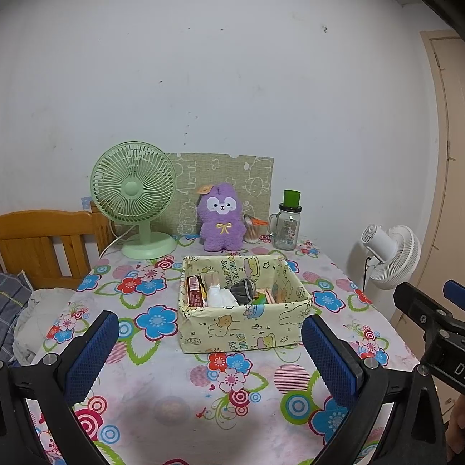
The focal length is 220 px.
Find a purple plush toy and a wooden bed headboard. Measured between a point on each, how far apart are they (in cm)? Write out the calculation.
Purple plush toy: pixel (223, 221), depth ≈ 64.4 cm
Wooden bed headboard: pixel (32, 243), depth ≈ 70.7 cm
Offset across the image ≈ 79.0 cm
Depth offset = 70.7 - 64.4 = 6.3 cm
Straight-line distance = √(offset across the image² + depth offset²) = √(79.0² + 6.3²) = 79.3 cm
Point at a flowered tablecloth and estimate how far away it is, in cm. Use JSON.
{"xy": [171, 401], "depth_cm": 24.3}
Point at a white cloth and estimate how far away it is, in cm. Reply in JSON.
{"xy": [219, 297], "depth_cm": 33.9}
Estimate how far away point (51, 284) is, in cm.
79.8
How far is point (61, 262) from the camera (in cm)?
78.0
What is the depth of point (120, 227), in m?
0.751
